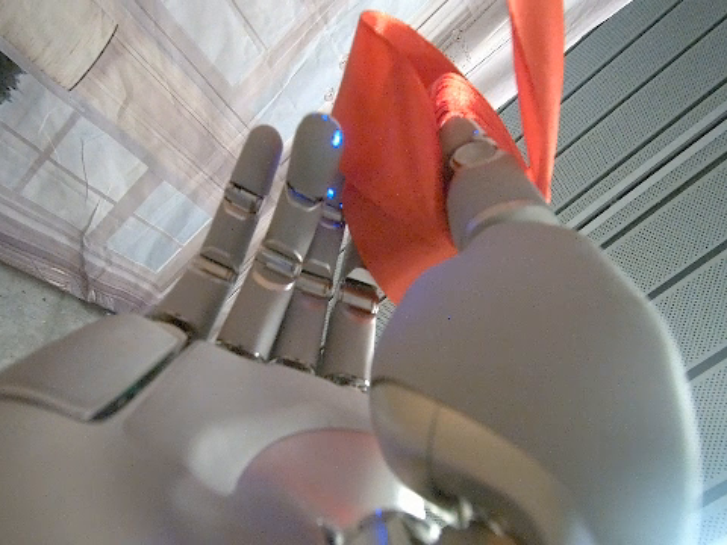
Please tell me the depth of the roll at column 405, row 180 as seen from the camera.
4.2 inches.
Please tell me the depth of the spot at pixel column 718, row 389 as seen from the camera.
41.6 inches.
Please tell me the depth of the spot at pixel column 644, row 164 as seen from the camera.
54.1 inches.
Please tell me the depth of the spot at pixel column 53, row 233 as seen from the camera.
21.5 inches.
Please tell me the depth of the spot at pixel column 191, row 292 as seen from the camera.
3.8 inches.
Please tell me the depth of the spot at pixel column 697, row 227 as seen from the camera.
47.8 inches.
